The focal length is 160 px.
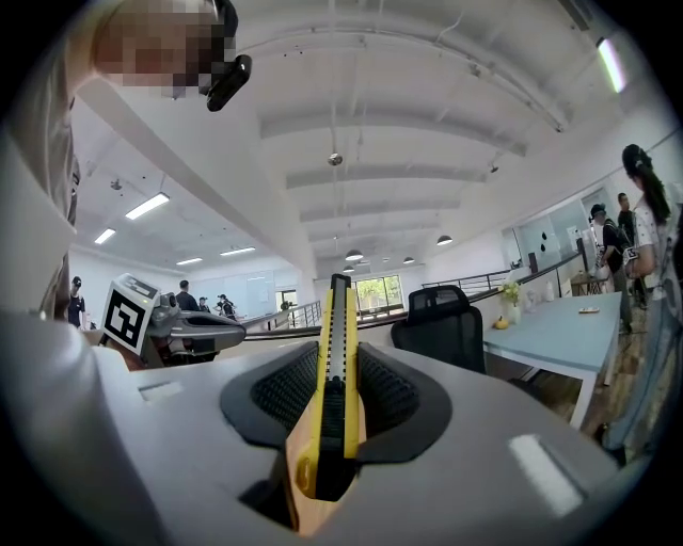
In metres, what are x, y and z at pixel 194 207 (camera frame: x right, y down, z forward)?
(-3.778, -1.596, 3.191)

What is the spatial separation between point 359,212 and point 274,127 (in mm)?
3435

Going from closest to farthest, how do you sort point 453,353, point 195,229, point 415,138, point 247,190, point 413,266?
point 453,353 < point 247,190 < point 415,138 < point 195,229 < point 413,266

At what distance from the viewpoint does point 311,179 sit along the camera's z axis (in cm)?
330.7

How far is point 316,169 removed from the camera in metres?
3.042

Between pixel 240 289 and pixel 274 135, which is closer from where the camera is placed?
pixel 274 135

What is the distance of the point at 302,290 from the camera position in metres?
6.008

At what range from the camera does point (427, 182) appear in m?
3.704

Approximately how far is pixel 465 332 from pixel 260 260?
21.462 feet

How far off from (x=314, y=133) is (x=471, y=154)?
3453mm

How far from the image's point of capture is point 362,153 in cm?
271.6

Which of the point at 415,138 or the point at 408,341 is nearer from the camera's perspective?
the point at 408,341

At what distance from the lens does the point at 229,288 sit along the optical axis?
18.656ft

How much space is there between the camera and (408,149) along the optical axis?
2.670m

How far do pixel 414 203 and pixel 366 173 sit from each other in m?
2.275

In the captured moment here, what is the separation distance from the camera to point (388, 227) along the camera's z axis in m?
6.078

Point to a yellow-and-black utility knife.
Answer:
[337, 357]

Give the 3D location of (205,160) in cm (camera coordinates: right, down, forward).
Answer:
(-111.8, -89.9, 94.9)
